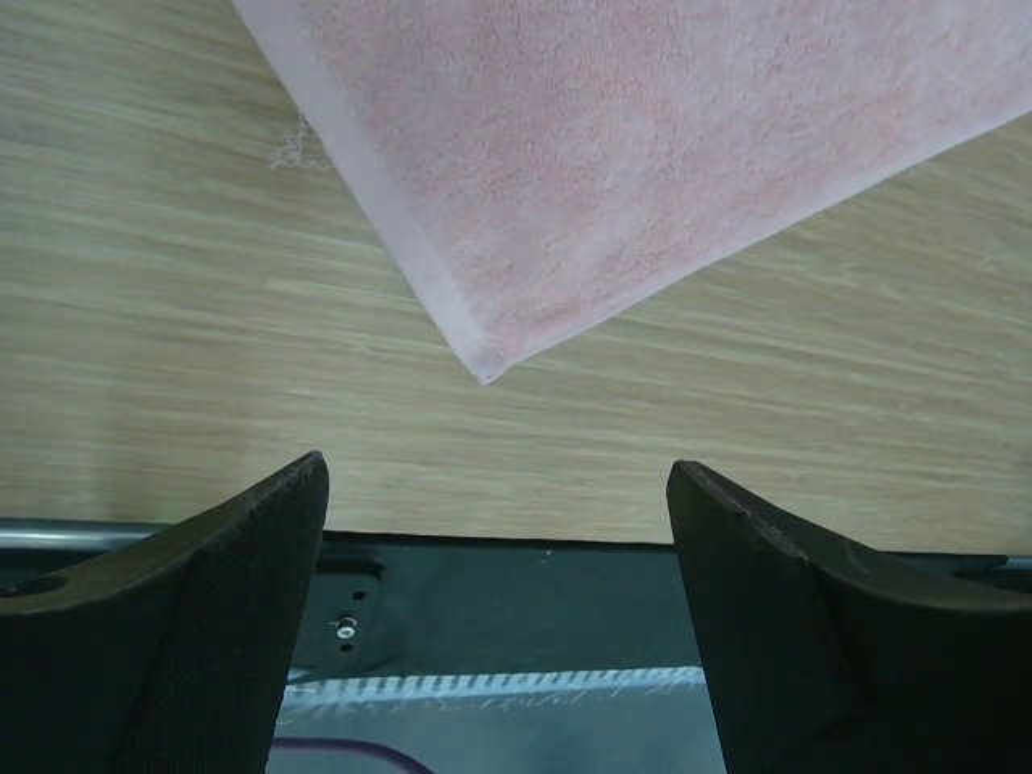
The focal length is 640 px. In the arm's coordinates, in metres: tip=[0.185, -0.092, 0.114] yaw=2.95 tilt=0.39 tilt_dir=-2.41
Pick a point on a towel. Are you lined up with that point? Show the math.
Towel: at (550, 157)
Spot straight below the gripper: (437, 291)
Error right in the picture ≈ 0.041 m
Error up in the picture ≈ 0.047 m
Picture right, in the arm's axes = (cos(yaw), sin(yaw)) = (cos(2.95), sin(2.95)) = (-0.982, 0.190)
Picture up, in the arm's axes = (-sin(yaw), cos(yaw)) = (-0.190, -0.982)
Move = error right * picture right + error up * picture up = 0.041 * (-0.982, 0.190) + 0.047 * (-0.190, -0.982) = (-0.049, -0.038) m
New position = tip + move = (0.185, -0.092) + (-0.049, -0.038) = (0.136, -0.130) m
Distance to move = sqrt((-0.049)^2 + (-0.038)^2) = 0.062 m
Lined up (within 0.02 m)? 0.062 >= 0.02, so no
